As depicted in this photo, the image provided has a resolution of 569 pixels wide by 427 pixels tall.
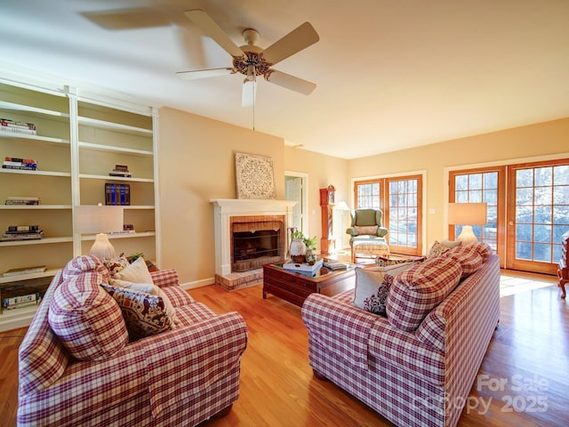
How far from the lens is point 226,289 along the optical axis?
3.43m

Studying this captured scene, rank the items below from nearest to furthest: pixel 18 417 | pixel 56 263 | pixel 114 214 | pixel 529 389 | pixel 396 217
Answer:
pixel 18 417 → pixel 529 389 → pixel 114 214 → pixel 56 263 → pixel 396 217

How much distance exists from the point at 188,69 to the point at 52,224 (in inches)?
91.3

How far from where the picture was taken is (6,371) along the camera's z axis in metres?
1.77

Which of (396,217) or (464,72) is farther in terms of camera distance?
(396,217)

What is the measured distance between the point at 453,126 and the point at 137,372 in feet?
16.8

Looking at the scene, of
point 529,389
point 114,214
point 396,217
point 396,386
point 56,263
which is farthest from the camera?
point 396,217

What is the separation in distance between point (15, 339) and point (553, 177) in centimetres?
728

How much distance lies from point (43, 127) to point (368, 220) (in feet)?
18.1

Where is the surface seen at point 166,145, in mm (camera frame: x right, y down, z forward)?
(-1634, -943, 3264)

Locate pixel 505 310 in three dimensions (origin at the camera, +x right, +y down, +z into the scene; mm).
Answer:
(2540, 1119, 2705)

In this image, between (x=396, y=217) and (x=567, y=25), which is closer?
(x=567, y=25)

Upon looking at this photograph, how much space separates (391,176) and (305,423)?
5.49m

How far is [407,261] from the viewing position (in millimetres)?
1746

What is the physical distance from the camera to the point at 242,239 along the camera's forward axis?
4039 mm

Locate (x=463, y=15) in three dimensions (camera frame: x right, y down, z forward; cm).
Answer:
(128, -141, 168)

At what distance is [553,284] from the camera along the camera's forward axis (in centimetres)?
349

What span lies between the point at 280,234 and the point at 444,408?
3.43 meters

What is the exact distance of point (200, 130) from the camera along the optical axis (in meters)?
3.58

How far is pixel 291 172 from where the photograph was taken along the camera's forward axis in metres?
5.36

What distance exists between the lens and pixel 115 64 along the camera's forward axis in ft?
7.48

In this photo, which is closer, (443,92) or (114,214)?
(114,214)

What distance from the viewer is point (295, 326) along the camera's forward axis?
2.39 m
